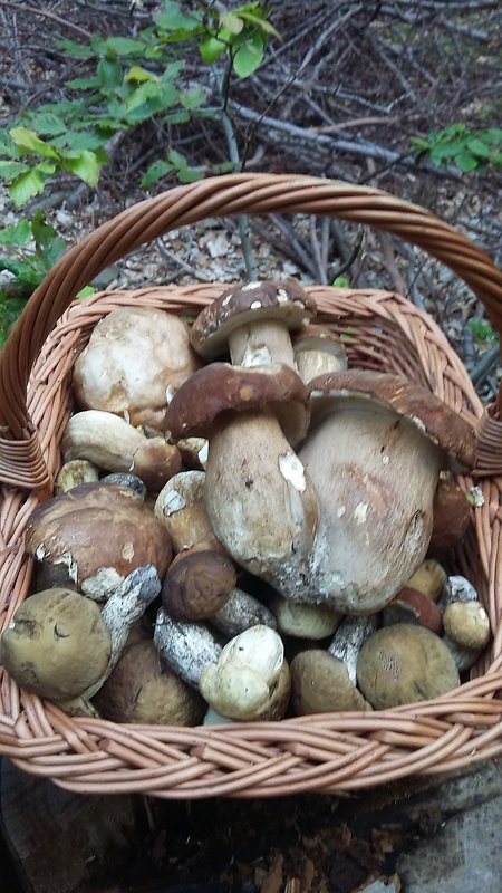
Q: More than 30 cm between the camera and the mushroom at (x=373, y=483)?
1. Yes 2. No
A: 1. Yes
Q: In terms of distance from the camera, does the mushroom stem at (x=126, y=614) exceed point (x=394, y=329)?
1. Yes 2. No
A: 2. No
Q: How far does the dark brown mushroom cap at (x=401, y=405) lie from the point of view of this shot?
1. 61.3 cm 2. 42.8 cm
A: 1. 61.3 cm
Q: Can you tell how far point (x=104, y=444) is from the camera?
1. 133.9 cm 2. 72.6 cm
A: 2. 72.6 cm
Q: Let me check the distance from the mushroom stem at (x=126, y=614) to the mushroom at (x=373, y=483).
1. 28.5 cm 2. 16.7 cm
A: 2. 16.7 cm
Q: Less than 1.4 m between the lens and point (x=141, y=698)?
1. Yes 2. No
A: 1. Yes
